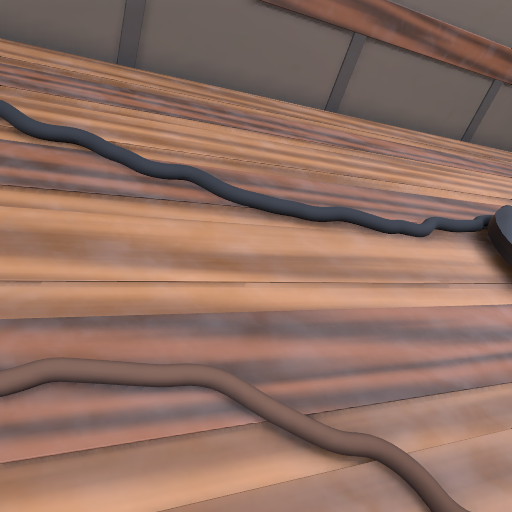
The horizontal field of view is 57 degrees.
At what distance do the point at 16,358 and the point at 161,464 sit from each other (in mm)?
91

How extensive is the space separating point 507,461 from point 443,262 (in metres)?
0.253

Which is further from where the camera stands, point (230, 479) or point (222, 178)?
point (222, 178)

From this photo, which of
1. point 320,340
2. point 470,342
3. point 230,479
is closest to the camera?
point 230,479

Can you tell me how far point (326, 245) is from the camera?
1.463ft

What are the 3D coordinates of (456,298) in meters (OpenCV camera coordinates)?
(0.190, 0.040, 0.442)

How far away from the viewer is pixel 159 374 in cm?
24.2

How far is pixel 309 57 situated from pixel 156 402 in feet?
2.709

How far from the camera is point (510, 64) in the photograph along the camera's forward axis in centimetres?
109.9

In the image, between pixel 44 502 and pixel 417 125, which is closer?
pixel 44 502

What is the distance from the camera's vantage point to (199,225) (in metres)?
0.403

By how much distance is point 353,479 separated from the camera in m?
0.235

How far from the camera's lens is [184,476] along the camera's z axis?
0.211 m

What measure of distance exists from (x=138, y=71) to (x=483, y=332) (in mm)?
649

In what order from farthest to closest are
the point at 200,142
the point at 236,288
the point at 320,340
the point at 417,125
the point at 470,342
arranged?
1. the point at 417,125
2. the point at 200,142
3. the point at 470,342
4. the point at 236,288
5. the point at 320,340

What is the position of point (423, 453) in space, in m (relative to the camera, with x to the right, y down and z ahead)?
(0.095, 0.111, 0.264)

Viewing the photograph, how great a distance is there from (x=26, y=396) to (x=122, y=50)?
0.693 meters

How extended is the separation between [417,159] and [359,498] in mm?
736

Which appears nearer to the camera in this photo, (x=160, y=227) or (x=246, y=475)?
(x=246, y=475)

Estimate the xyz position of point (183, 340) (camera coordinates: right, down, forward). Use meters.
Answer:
(-0.043, 0.051, 0.280)

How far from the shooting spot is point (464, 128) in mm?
1174

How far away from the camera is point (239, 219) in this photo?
440mm

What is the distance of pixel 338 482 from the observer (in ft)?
0.757
